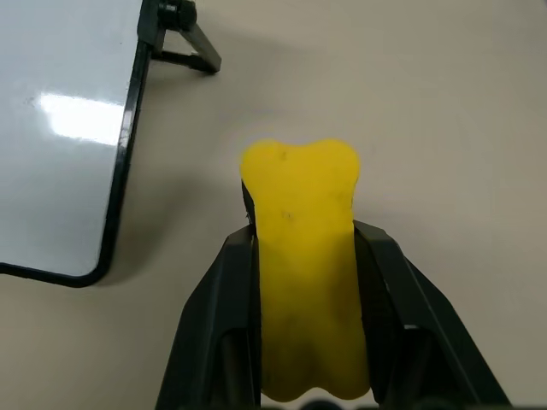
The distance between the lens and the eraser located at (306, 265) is 81 mm.
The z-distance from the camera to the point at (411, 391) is 64 mm.
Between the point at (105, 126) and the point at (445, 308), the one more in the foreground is the point at (445, 308).
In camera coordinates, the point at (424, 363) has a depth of 62 mm.
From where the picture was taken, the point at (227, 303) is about 64 mm away.
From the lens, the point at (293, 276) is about 80 mm away.
